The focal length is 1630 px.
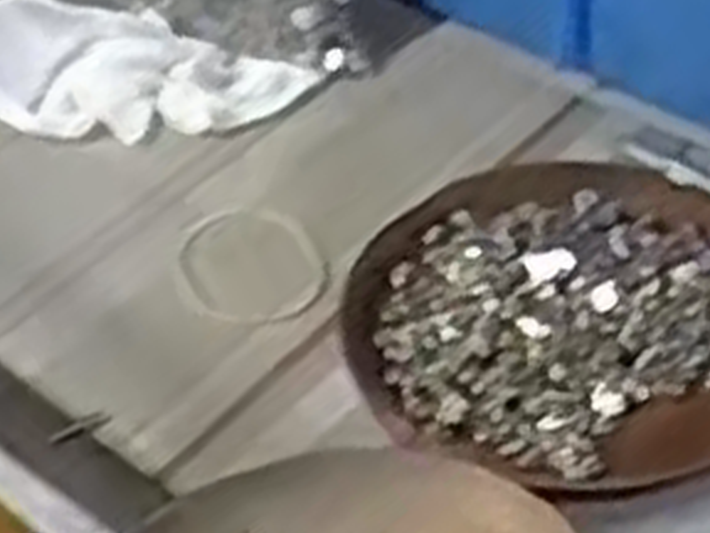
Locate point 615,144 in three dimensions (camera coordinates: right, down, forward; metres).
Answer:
(0.078, -0.037, 0.483)

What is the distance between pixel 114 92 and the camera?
496mm

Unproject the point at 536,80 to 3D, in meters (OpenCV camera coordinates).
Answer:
(0.057, -0.058, 0.508)

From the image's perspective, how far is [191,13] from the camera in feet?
1.676

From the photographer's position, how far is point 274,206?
0.466 meters

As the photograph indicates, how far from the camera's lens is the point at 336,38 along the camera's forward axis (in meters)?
0.511

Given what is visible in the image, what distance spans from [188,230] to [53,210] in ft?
0.129

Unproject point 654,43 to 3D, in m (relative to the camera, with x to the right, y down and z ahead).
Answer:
(0.089, -0.066, 0.479)

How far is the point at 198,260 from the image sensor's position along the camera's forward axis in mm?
453

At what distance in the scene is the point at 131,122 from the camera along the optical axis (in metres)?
0.495

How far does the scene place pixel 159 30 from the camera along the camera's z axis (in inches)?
19.84

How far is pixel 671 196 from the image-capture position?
443 mm

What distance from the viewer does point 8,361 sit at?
0.428m

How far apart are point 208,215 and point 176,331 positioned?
46 mm

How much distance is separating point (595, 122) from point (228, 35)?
0.375 feet
